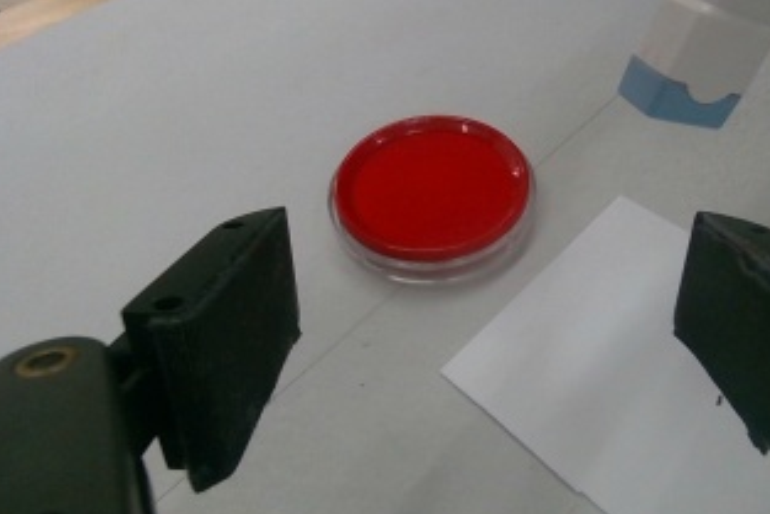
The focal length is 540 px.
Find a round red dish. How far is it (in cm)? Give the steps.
Position in the image: (431, 180)
Endpoints: (334, 218), (526, 165)
Apparent size = sqrt((526 - 334)^2 + (218 - 165)^2) = 199 px
Physical size ≈ 7.6 cm
Depth = focal length * physical size / apparent size = 540 * 7.6 / 199 = 20.6 cm
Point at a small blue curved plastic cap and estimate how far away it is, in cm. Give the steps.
Position in the image: (660, 97)
Endpoints: (622, 79), (726, 117)
Apparent size = sqrt((726 - 622)^2 + (117 - 79)^2) = 111 px
Physical size ≈ 2.3 cm
Depth = focal length * physical size / apparent size = 540 * 2.3 / 111 = 11.2 cm
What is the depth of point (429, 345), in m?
0.18
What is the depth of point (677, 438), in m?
0.16
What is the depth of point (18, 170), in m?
0.24
